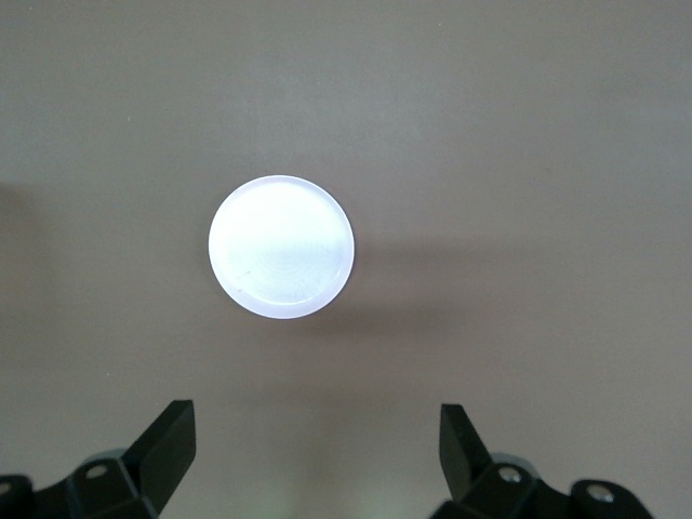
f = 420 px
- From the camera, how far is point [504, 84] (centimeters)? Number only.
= 51.0
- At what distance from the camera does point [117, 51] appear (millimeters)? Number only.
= 505
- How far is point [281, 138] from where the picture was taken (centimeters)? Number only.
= 52.4
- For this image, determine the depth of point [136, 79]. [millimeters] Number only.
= 510
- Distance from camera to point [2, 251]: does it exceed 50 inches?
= no
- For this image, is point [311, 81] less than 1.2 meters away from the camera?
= yes
